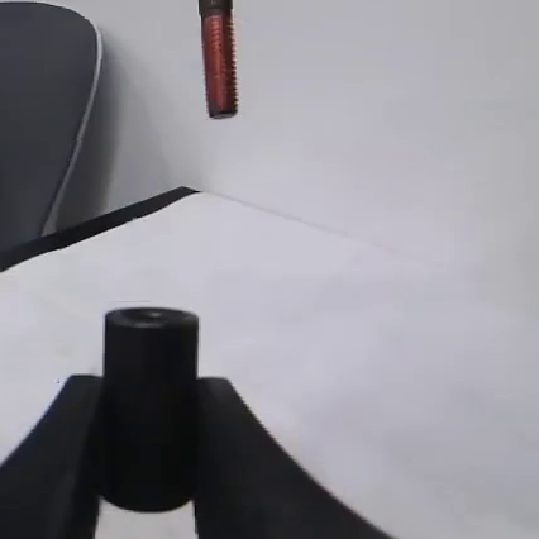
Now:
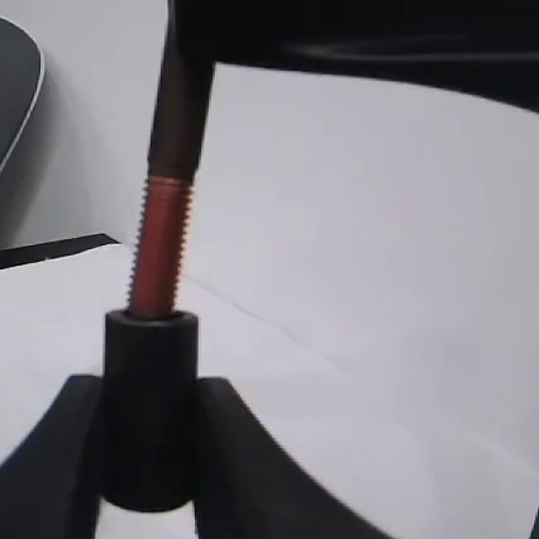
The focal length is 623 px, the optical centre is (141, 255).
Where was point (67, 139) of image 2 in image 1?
[133, 105]
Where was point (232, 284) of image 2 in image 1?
[316, 211]
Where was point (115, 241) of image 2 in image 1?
[195, 190]
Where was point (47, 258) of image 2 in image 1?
[134, 218]
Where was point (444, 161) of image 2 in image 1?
[515, 41]
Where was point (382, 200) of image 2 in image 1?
[456, 95]
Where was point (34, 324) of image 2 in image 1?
[132, 279]
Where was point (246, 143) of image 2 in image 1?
[306, 69]
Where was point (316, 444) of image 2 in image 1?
[420, 346]
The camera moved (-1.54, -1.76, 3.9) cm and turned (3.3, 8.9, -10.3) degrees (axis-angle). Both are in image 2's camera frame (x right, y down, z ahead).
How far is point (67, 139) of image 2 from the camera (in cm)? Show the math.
Match in image 1: (133, 105)
Lens distortion: small
With the camera's turn undone = (133, 105) rotated by (-3.3, -8.9, 10.3) degrees = (60, 133)
Parallax in x = 60 − 67 = -7 px, too small to triangulate
Depth by eye ≈ 98.0 cm
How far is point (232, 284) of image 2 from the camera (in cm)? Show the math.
Match in image 1: (316, 211)
Lens distortion: small
With the camera's turn undone = (316, 211) rotated by (-3.3, -8.9, 10.3) degrees = (217, 270)
Parallax in x = 217 − 232 = -15 px
Pixels from centre = 217 − 141 = 76 px
Depth = (focal length × move right − pixels from centre × move ahead) / parallax = (623 × (-1.54) − 76 × 3.9) / (-15) = (-959.42 − 296.4) / (-15) = -1255.82 / (-15) = 83.7 cm
